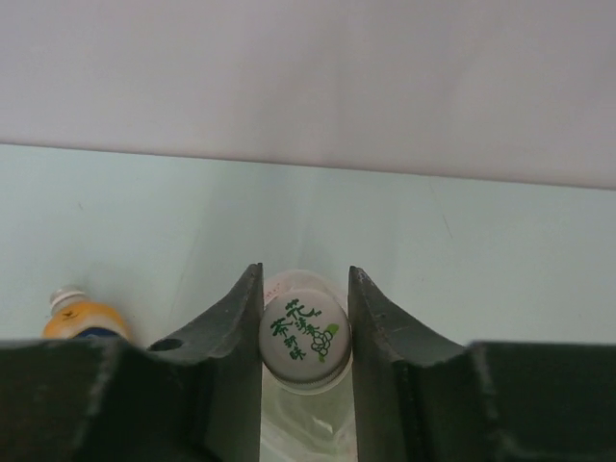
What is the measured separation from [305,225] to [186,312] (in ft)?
0.474

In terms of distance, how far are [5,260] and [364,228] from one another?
0.380m

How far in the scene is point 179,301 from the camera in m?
0.363

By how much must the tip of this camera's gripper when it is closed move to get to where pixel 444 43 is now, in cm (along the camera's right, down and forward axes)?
(10.0, -15.8, 12.8)

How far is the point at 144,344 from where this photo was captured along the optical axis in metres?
0.345

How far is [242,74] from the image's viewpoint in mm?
330

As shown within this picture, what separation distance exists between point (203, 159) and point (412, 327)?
40.0cm

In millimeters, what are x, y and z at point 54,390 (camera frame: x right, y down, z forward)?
(-23, 14, 33)

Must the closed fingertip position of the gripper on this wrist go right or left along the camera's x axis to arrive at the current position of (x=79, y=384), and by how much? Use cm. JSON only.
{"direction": "left", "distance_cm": 2.1}

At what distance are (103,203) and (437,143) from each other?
1.202 feet

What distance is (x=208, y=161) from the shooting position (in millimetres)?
439

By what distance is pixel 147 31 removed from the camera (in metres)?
0.303

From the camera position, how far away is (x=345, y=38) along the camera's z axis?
0.935 feet

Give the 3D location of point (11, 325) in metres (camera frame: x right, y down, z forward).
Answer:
(-0.292, 0.090, 0.361)

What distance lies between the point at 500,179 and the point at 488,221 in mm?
59

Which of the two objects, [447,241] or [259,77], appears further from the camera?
[447,241]

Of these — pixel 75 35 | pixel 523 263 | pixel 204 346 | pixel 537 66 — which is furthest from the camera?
pixel 523 263

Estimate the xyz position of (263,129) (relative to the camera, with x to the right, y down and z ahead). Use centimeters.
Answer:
(-5.1, -10.7, 38.9)

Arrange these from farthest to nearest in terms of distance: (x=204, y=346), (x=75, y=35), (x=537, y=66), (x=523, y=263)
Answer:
(x=523, y=263)
(x=75, y=35)
(x=537, y=66)
(x=204, y=346)

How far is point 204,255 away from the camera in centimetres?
38.4

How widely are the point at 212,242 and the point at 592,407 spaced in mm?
382

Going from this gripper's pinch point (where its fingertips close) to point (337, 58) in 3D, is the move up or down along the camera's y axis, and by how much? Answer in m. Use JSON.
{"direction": "up", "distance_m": 0.158}

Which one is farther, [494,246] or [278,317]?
[494,246]

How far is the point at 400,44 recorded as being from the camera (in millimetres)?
284

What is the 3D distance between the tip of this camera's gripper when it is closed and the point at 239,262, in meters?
0.240

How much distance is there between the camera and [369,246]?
1.234 feet

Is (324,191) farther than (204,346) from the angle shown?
Yes
